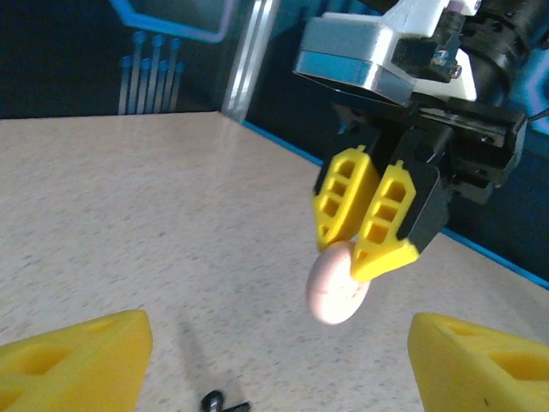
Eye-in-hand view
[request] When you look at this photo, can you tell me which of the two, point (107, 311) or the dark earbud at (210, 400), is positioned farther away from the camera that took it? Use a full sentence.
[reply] Between point (107, 311) and the dark earbud at (210, 400), the object deeper in the scene is point (107, 311).
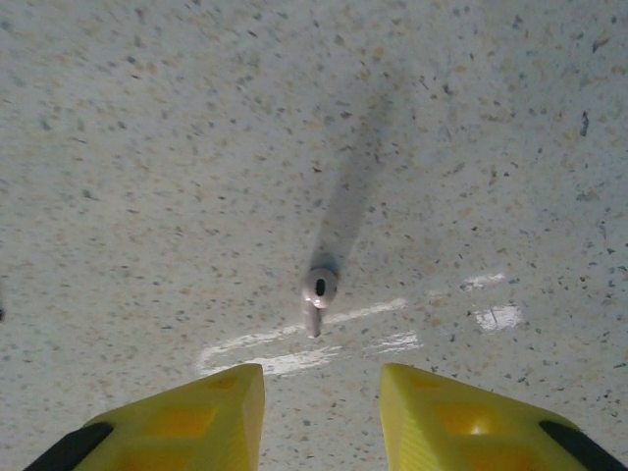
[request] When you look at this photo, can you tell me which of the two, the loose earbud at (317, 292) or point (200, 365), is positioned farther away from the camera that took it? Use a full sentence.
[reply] Between the loose earbud at (317, 292) and point (200, 365), the object deeper in the scene is point (200, 365).
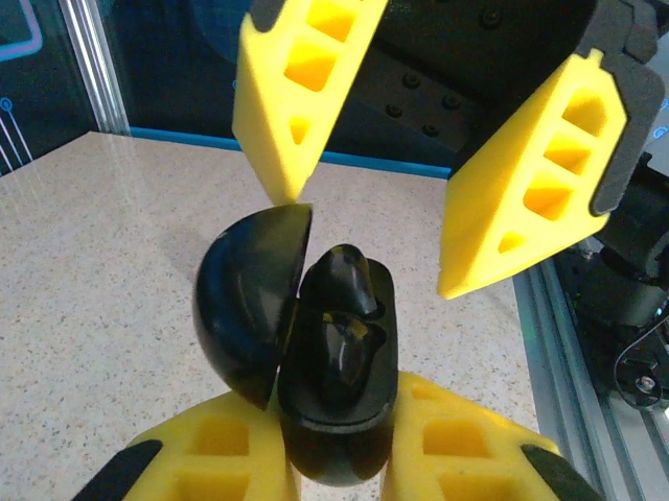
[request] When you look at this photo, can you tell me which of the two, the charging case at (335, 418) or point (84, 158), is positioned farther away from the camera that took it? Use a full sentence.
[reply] Between the charging case at (335, 418) and point (84, 158), the object deeper in the scene is point (84, 158).
